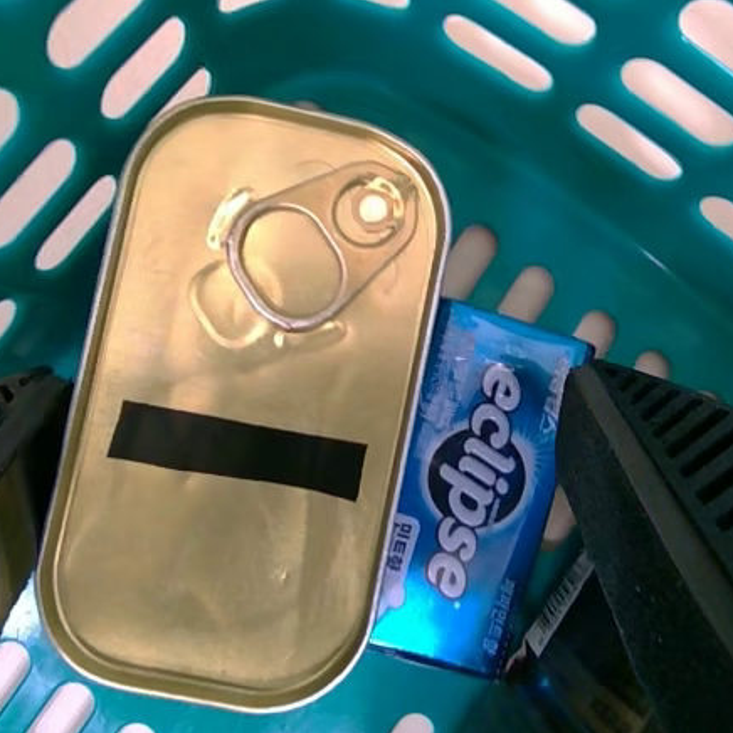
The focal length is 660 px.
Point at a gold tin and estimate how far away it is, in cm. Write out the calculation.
Location: (231, 555)
Edge pixels: (181, 698), (306, 111)
Span in the image = sqrt((306 - 181)^2 + (698 - 111)^2) = 600 px
Physical span ≈ 10.1 cm
Distance from the camera = focal length * physical span / span in the image = 660 * 10.1 / 600 = 11.1 cm
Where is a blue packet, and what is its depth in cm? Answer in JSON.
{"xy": [478, 488], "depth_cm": 14.0}
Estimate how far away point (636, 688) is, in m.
0.11
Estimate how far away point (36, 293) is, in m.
0.13
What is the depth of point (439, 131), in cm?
16.1
